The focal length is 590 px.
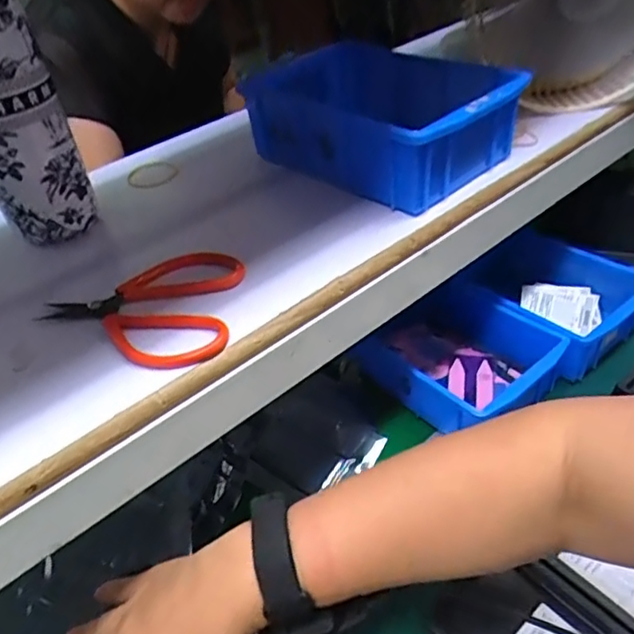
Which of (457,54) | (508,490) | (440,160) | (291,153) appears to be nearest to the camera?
(508,490)

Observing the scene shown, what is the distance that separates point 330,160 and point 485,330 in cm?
25.5

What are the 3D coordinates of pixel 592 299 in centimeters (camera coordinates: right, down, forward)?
(28.3, -1.8, 60.8)

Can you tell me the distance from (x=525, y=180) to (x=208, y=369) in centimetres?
29.1

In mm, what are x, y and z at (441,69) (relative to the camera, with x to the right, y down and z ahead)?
(97, -191, 458)

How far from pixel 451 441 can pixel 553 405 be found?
0.06 meters

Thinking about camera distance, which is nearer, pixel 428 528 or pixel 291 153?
pixel 428 528

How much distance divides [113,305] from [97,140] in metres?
0.46

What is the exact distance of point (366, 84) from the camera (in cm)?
53.5

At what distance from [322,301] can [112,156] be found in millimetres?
524

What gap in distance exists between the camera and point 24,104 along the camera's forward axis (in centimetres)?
38.0

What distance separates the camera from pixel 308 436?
1.774ft

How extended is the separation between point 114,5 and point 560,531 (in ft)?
2.84

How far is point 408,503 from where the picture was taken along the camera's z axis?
1.107ft

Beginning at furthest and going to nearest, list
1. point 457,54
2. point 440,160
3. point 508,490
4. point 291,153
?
1. point 457,54
2. point 291,153
3. point 440,160
4. point 508,490

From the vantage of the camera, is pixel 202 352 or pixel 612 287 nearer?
pixel 202 352

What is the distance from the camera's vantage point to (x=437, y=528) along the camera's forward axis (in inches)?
13.23

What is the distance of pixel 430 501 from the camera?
0.34m

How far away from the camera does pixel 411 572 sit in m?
0.34

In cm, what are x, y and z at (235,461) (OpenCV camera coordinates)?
(-7.1, 12.6, 51.6)

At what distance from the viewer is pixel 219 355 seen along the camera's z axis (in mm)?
328

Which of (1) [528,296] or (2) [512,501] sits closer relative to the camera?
(2) [512,501]

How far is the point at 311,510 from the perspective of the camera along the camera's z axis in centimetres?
35.1
